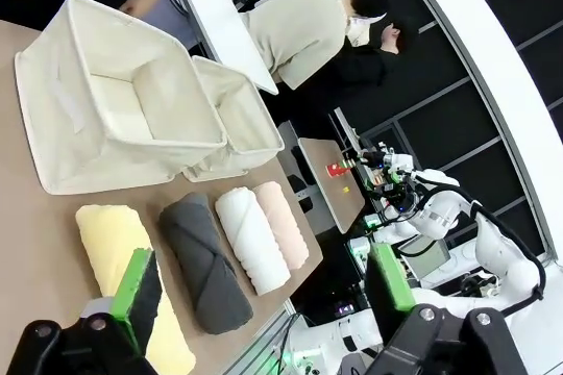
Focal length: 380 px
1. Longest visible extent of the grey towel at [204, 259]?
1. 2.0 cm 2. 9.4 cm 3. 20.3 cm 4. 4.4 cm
3.
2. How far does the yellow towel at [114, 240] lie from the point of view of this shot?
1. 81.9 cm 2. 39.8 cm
2.
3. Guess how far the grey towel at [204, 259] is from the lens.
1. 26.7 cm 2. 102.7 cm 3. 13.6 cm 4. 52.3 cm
4.
